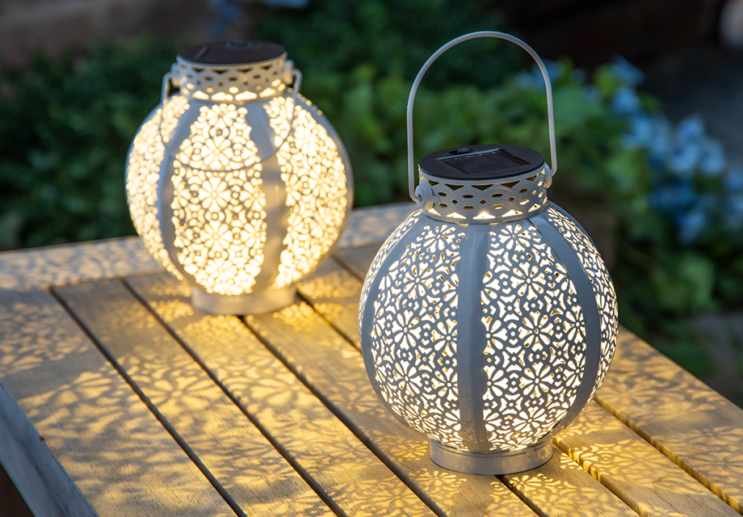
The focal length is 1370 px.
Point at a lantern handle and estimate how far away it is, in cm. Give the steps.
Position in the image: (446, 48)
Edge pixels: (409, 128), (547, 74)
Size in the image = sqrt((547 - 409)**2 + (128 - 74)**2) = 148 px
Physical size ~ 9.4 cm
Depth = focal length * physical size / size in the image = 1370 * 9.4 / 148 = 87.0 cm
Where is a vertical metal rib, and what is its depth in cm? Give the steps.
Position in the image: (471, 338)
Edge pixels: (471, 451), (472, 224)
Size in the image = sqrt((472 - 471)**2 + (451 - 224)**2) = 227 px
Physical size ~ 13.7 cm
Depth = focal length * physical size / size in the image = 1370 * 13.7 / 227 = 82.7 cm
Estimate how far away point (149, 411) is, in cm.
97.7
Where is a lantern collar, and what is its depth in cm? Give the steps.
Position in the image: (483, 183)
Edge pixels: (415, 190), (546, 182)
Size in the image = sqrt((546 - 415)**2 + (190 - 182)**2) = 131 px
Physical size ~ 8.1 cm
Depth = focal length * physical size / size in the image = 1370 * 8.1 / 131 = 84.7 cm
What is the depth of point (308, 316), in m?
1.13
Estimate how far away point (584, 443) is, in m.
0.93
